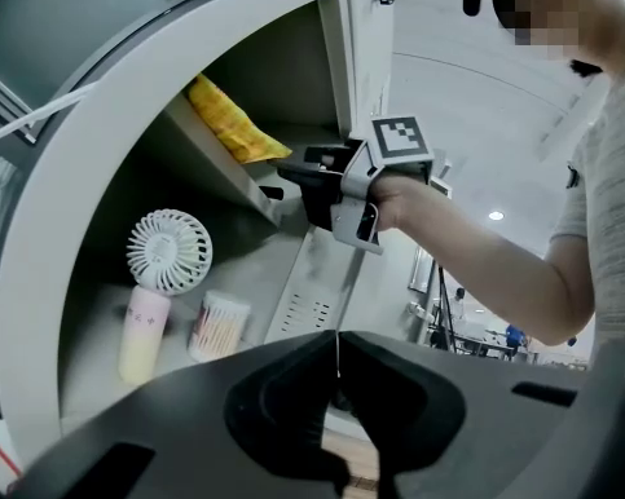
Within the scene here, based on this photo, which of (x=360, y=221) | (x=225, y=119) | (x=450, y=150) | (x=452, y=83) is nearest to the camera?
(x=225, y=119)

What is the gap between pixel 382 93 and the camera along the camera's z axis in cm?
48.3

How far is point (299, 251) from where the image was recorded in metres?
0.319

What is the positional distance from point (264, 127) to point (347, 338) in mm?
513

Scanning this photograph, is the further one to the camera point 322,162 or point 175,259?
point 322,162

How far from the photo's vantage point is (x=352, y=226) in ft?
0.671

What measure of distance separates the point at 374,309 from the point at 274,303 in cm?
16.4

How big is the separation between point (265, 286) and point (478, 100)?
215.1 cm

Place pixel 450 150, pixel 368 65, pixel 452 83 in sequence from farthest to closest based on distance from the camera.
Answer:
pixel 450 150 > pixel 452 83 > pixel 368 65

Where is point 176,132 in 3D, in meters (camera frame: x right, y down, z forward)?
(-0.116, -0.095, 0.134)

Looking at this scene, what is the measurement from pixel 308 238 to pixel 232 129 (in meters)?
0.204

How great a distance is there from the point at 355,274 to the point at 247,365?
25.9cm

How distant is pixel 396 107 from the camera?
1568mm

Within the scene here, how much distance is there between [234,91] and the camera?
364 mm

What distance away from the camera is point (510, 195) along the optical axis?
1.714 m

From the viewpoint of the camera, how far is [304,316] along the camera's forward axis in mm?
300

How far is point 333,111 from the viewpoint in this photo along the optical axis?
1.095 feet

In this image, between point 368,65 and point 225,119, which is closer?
point 225,119

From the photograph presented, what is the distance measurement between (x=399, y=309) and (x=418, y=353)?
0.273 metres

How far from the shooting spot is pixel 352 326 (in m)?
0.298

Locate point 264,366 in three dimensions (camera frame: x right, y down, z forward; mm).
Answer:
(-20, 46, 72)

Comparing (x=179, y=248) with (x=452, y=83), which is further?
(x=452, y=83)

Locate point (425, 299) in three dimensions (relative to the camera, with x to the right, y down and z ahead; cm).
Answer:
(20.5, 9.5, 32.0)
